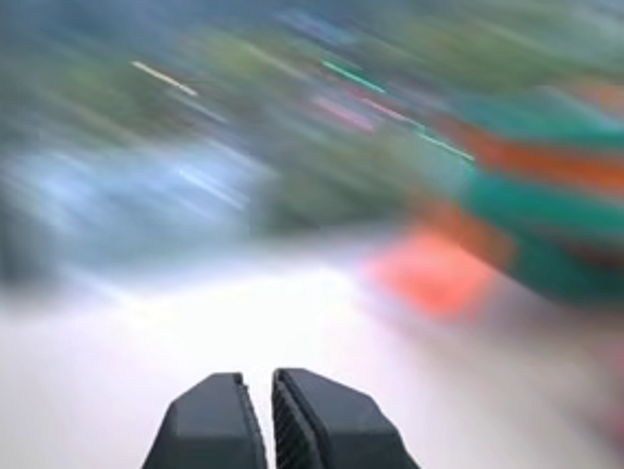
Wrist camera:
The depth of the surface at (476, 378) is 0.407 m.
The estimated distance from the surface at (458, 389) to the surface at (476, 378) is 0.014 m.
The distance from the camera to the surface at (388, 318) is 0.472 m.
